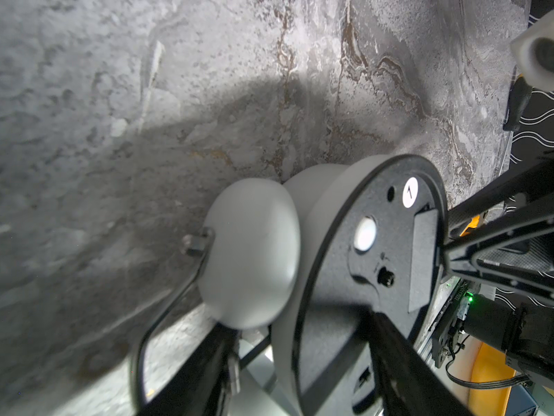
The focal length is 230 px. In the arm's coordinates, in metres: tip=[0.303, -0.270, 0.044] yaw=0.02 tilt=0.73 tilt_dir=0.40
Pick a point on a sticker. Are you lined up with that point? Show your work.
Sticker: at (410, 189)
Going straight down, the gripper lands at: (305, 328)
Gap right in the picture ≈ 0.044 m
Gap up in the picture ≈ 0.051 m
Picture right, in the arm's axes = (cos(yaw), sin(yaw)) = (cos(0.02), sin(0.02)) = (1.000, 0.020)
Picture up, in the arm's axes = (-sin(yaw), cos(yaw)) = (-0.020, 1.000)
Move = gap right × picture right + gap up × picture up = 0.044 × (1.000, 0.020) + 0.051 × (-0.020, 1.000) = (0.043, 0.052) m
Goal = tip + move = (0.303, -0.270) + (0.043, 0.052) = (0.346, -0.218) m
Distance to move = √(0.043² + 0.052²) = 0.067 m
Lined up (within 0.02 m)? 0.067 ≥ 0.02, so no
